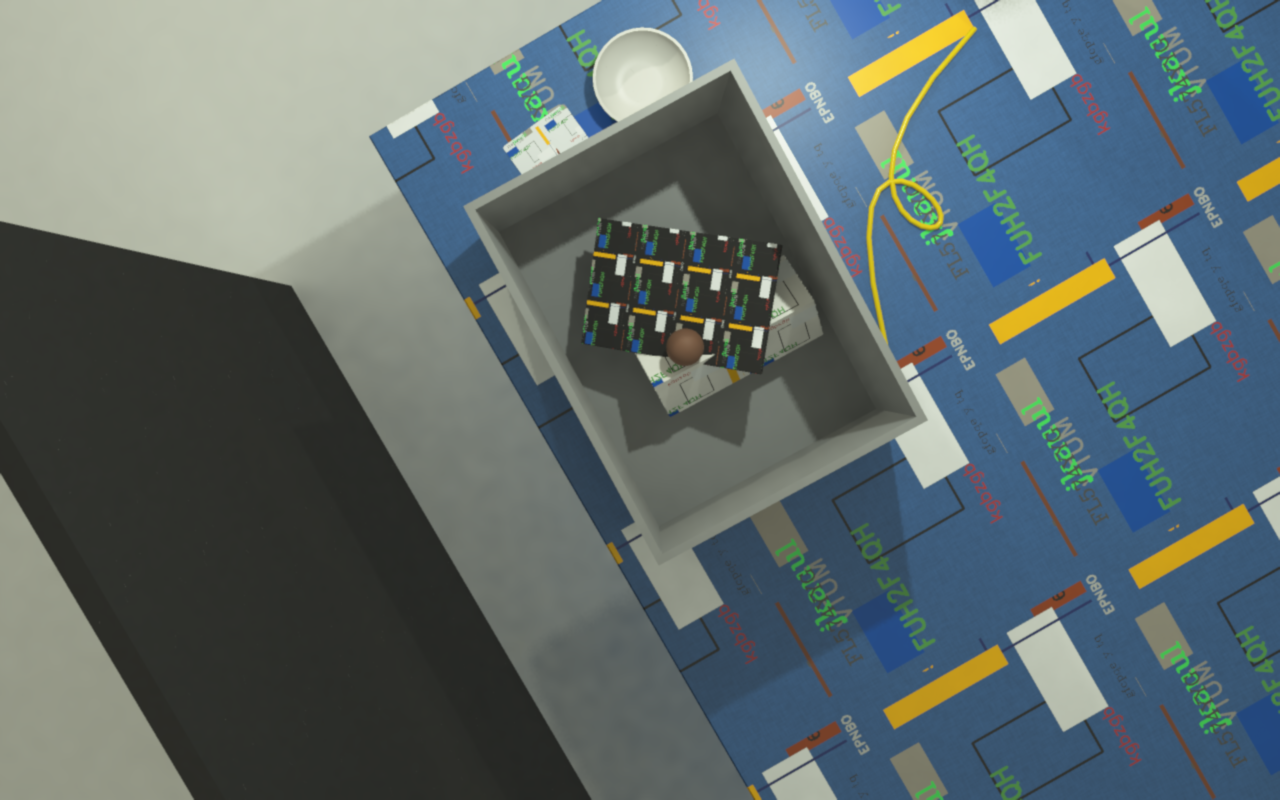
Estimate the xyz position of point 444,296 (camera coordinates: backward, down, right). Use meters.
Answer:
(-2.097, -0.167, -0.316)

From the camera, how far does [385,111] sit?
2.088 metres

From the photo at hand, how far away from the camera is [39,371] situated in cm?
105.1

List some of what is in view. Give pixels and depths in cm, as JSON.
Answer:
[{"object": "ball", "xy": [685, 347], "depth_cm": 135.5}]

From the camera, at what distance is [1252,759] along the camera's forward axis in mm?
1503

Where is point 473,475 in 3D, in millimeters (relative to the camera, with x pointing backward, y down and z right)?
(-2105, 122, -270)

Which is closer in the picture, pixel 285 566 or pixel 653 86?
pixel 285 566

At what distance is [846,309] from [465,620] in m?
0.902

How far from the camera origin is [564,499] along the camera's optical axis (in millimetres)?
2106

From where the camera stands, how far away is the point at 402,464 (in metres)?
2.104

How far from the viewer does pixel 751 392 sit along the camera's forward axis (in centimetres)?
148.8

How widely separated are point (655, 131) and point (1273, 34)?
2.377 feet

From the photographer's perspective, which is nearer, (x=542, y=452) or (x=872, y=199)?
(x=872, y=199)

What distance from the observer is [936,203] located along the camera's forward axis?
4.852 feet

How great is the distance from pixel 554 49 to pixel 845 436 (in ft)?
1.798

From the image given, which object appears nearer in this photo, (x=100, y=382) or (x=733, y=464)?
(x=100, y=382)

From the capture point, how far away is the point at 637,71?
1.476 m

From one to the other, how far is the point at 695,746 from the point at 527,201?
3.578 feet
